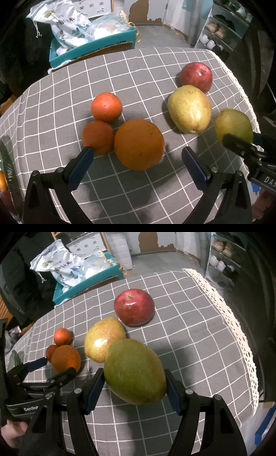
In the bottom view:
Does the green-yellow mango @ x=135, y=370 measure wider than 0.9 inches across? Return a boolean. True
